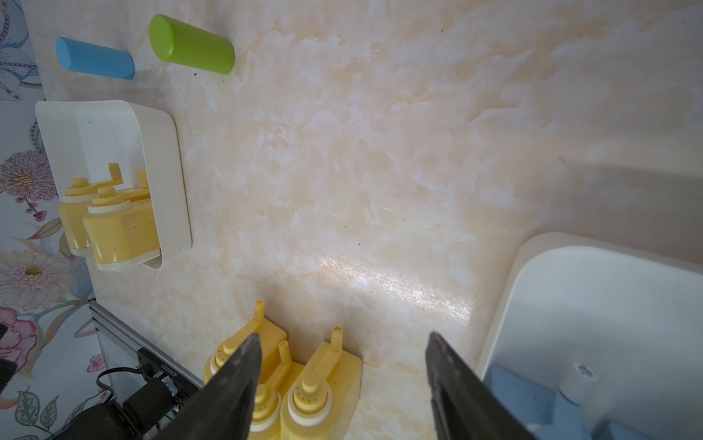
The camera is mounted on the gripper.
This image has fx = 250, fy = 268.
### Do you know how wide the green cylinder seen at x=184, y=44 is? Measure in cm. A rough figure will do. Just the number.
3

